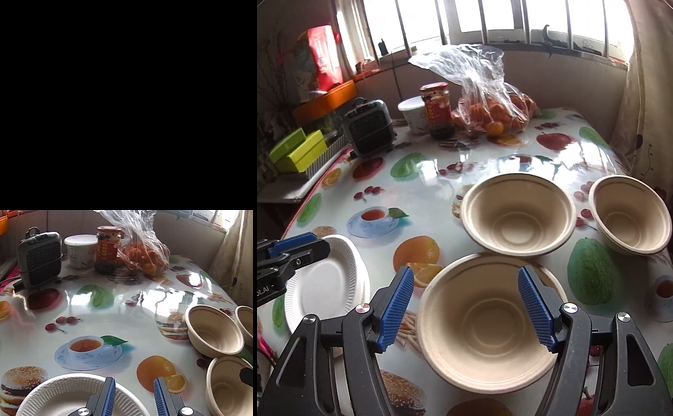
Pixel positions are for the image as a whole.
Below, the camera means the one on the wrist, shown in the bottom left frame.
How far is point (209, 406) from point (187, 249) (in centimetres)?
72.7

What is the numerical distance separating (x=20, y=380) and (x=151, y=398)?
203 millimetres

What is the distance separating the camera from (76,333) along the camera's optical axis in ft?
0.877

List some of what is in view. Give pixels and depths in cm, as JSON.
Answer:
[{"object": "red-labelled jar", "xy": [109, 246], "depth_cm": 39.1}, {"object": "small grey heater", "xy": [40, 260], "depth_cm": 31.9}, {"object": "white tub", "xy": [81, 251], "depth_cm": 41.4}]

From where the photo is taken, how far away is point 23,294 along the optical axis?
1.115ft

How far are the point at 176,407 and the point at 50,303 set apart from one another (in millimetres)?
326

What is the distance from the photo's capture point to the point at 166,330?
0.300 m

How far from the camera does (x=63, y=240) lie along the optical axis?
1.939 feet

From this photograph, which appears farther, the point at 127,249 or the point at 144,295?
the point at 127,249

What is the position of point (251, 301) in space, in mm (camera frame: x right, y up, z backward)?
(538, 80, -520)

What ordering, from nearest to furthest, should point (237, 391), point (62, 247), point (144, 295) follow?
point (237, 391) < point (144, 295) < point (62, 247)

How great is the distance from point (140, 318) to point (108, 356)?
4.42 inches

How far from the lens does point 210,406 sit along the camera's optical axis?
16.0 centimetres

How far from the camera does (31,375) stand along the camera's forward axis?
0.194 meters

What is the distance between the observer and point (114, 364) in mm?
230

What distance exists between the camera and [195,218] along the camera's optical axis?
0.612 m

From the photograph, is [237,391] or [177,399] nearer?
[177,399]

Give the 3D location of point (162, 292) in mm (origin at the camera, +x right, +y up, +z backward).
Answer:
(94, 56, -407)
